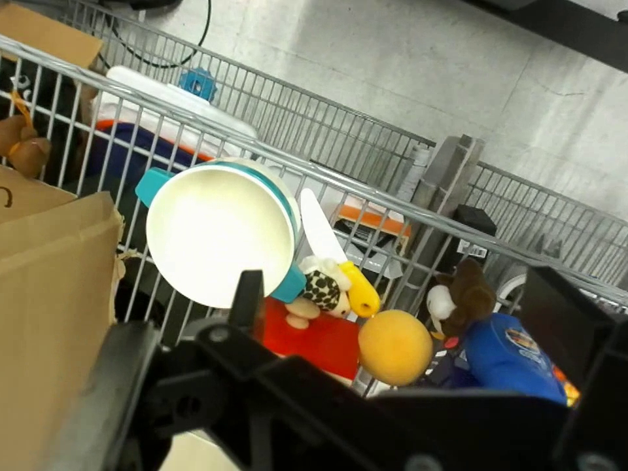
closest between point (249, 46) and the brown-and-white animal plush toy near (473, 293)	the brown-and-white animal plush toy near (473, 293)
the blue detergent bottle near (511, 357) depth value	0.375 metres
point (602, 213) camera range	1.007 metres
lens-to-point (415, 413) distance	0.090 metres
